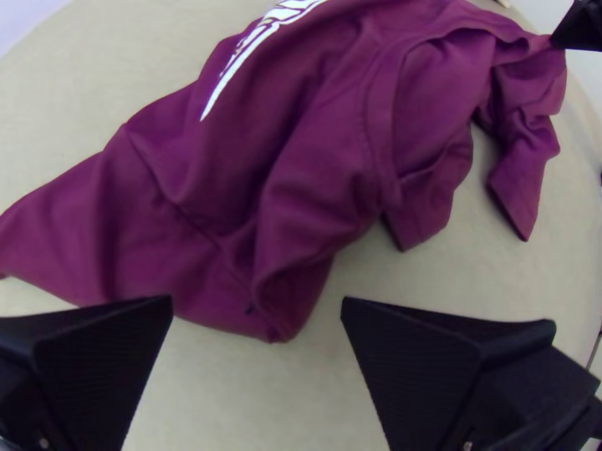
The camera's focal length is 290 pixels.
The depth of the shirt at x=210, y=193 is 4.8 in.
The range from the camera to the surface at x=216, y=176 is 4.7 in.
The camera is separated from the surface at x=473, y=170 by 7.6 in.
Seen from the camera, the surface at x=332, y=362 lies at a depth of 5.8 in.
